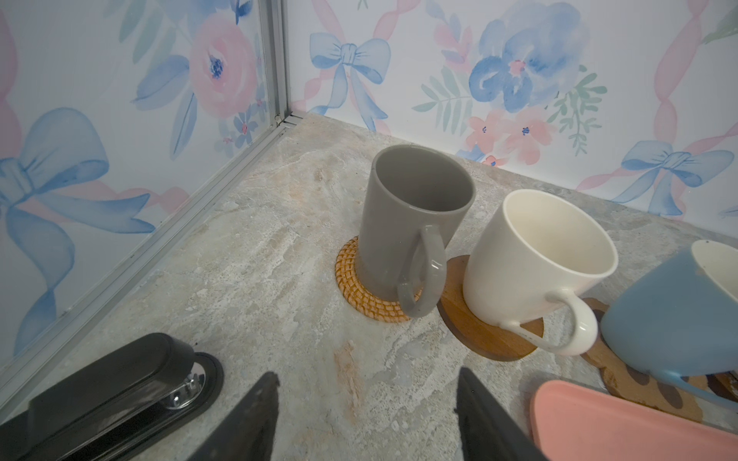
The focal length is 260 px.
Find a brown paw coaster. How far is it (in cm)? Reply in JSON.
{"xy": [623, 378], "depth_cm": 23.5}
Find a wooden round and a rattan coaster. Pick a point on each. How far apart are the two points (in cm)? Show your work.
Wooden round: pixel (478, 332), depth ~ 23.7 cm
Rattan coaster: pixel (358, 295), depth ~ 24.7 cm
Offset across the image ~ 11.4 cm
Depth offset = 24.7 - 23.7 = 1.0 cm
Total distance = sqrt(offset across the image**2 + depth offset**2) = sqrt(11.4**2 + 1.0**2) = 11.4 cm
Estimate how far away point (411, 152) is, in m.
0.21
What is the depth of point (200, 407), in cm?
17.3
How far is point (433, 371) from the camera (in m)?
0.22
